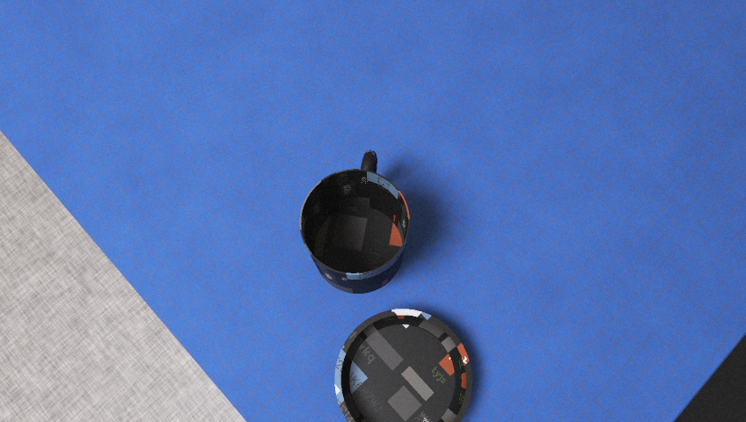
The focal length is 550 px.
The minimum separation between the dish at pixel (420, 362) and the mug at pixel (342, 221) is 2.2 centimeters.
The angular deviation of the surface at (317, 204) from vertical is 0 degrees.
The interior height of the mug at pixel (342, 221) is 9.0 centimeters.
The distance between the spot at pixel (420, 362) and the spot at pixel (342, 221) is 14.0 centimeters.
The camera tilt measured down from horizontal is 73 degrees.
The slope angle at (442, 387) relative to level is 0 degrees.
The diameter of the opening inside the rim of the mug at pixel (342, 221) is 7.9 centimeters.
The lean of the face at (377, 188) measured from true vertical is 0 degrees.
